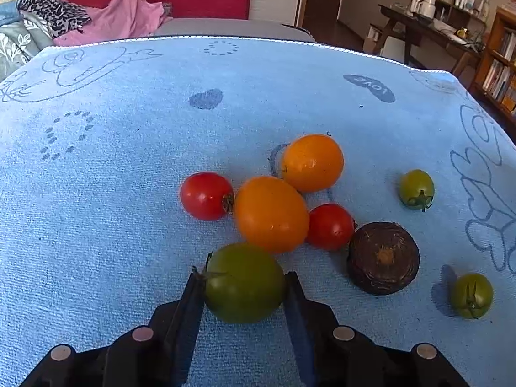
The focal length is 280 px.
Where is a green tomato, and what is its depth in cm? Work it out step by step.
Location: (244, 281)
Edges: (206, 283), (285, 283)
Size in the image = 285 - 206 = 79 px
Actual size ≈ 3.1 cm
Distance = focal length × actual size / size in the image = 280 × 3.1 / 79 = 11.0 cm
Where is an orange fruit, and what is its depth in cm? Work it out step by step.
Location: (269, 211)
Edges: (235, 196), (307, 231)
Size in the image = √((307 - 235)² + (231 - 196)²) = 80 px
Actual size ≈ 4.0 cm
Distance = focal length × actual size / size in the image = 280 × 4.0 / 80 = 14.0 cm
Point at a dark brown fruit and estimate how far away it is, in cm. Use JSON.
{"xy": [384, 256], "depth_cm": 12.9}
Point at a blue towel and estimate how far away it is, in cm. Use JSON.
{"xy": [46, 227], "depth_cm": 14.1}
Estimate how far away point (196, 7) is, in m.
2.264
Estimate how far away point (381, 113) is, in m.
0.266
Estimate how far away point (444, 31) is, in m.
1.171
